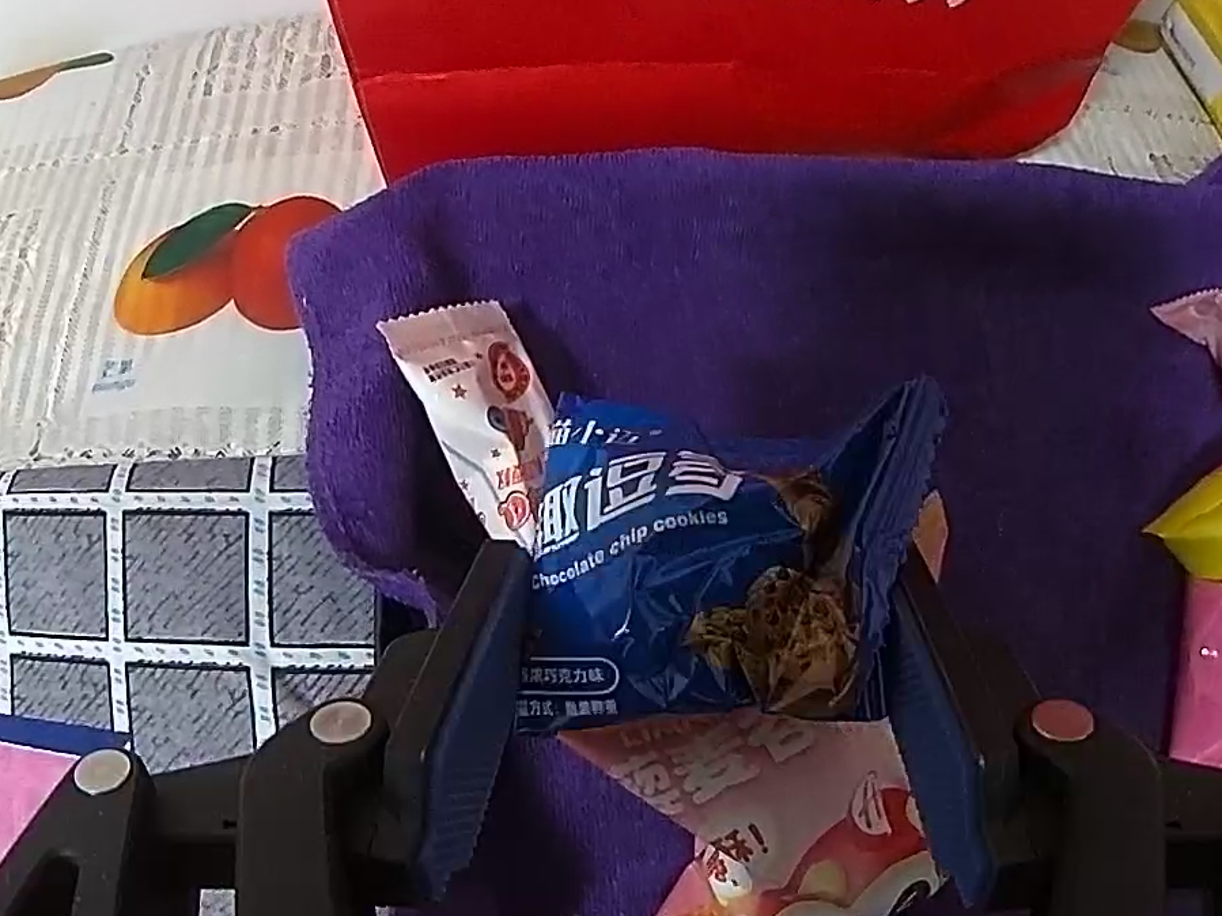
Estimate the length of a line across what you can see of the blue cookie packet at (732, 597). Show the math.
True size: about 3.7 cm
Opposite edges: (725, 441), (737, 709)
Apparent size = sqrt((737 - 725)^2 + (709 - 441)^2) = 268 px
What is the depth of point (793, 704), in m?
0.102
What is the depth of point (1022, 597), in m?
0.196
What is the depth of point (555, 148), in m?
0.225
